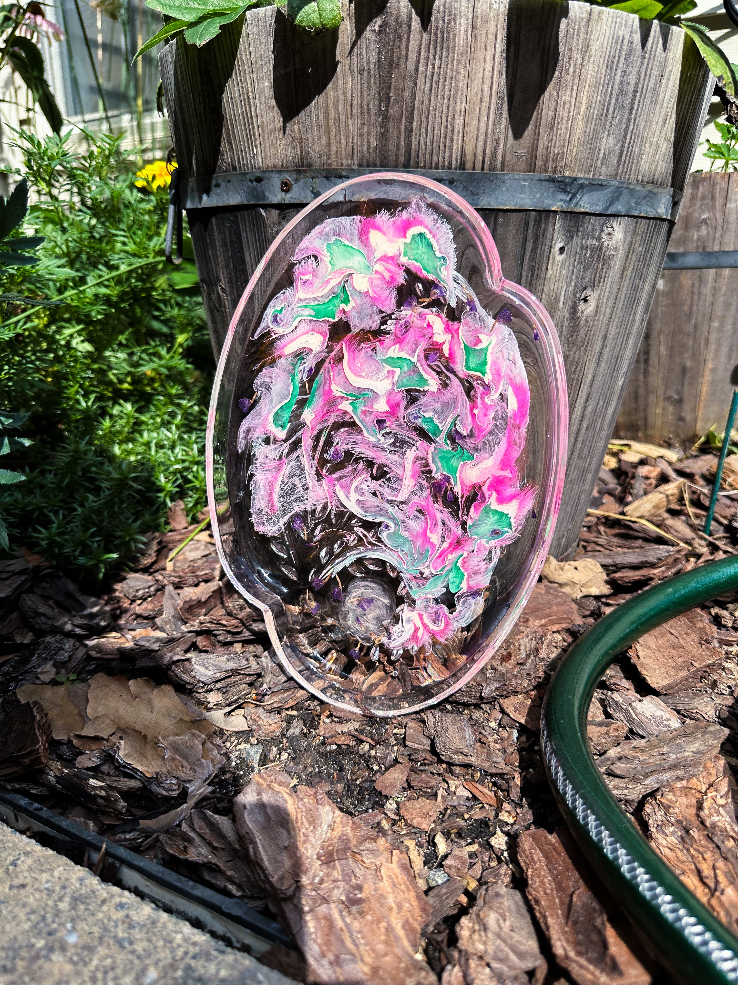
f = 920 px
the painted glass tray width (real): 16.6 cm
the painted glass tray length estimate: 25.0 cm
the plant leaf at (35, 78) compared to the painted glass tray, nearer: the painted glass tray
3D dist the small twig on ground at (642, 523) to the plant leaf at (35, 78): 56.5 cm
